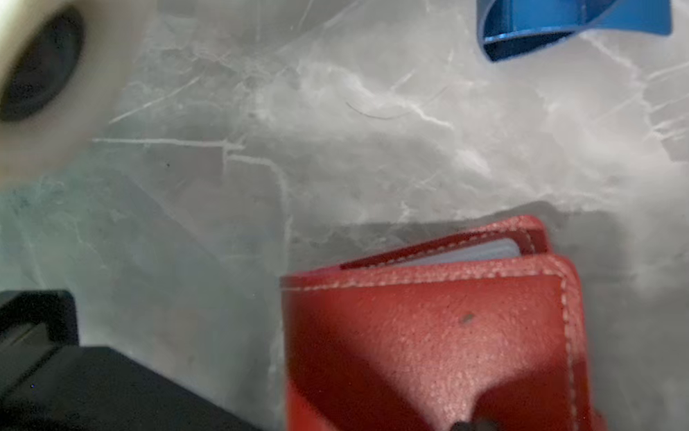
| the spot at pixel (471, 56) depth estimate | 10.4 centimeters |
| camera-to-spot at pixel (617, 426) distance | 8.4 centimeters |
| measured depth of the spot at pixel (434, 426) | 9.1 centimeters |
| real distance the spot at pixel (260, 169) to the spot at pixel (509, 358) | 8.5 centimeters |
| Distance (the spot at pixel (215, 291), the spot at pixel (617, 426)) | 10.8 centimeters |
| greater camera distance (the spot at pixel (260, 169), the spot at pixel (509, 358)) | The spot at pixel (260, 169) |
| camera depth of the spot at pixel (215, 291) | 14.5 centimeters |
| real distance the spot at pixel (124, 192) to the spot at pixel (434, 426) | 12.4 centimeters |
